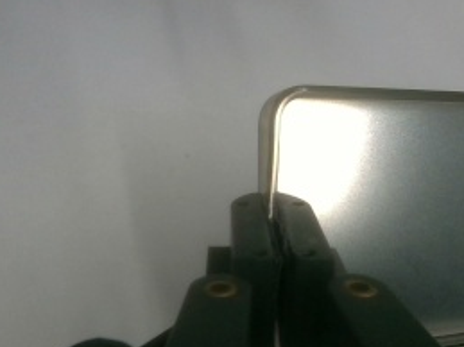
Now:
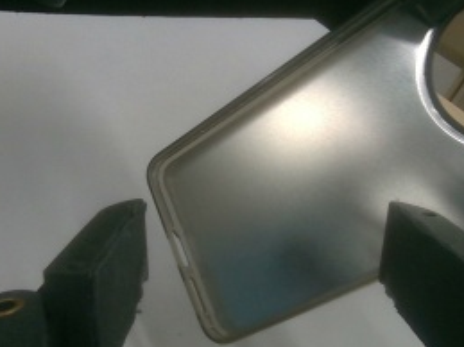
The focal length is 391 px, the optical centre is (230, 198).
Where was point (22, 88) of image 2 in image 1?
out of view
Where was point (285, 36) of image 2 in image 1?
out of view
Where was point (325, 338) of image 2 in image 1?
hidden
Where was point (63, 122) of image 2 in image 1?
out of view
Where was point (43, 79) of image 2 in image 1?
out of view
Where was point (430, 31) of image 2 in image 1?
moved
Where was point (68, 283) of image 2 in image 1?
on the gripper
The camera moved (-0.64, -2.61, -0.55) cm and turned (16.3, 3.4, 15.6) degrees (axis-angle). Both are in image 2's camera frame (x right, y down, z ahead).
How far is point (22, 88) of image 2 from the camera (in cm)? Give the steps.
Same point in image 1: out of view, so can't triangulate
Depth ≈ 28.3 cm
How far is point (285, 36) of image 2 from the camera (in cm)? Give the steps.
Same point in image 1: out of view, so can't triangulate
Depth ≈ 46.7 cm
